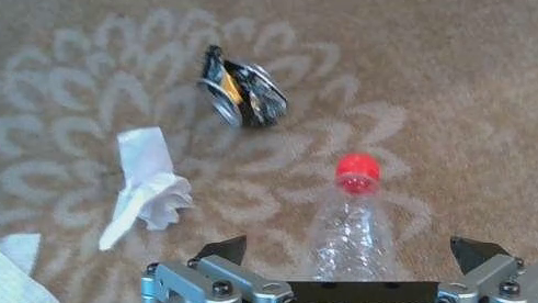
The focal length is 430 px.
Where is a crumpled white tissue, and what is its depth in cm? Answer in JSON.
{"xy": [146, 188], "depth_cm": 29.8}
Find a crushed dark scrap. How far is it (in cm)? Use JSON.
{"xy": [243, 91], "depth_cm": 33.9}
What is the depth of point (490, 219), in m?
0.334
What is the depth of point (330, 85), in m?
0.406
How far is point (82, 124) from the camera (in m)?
0.374
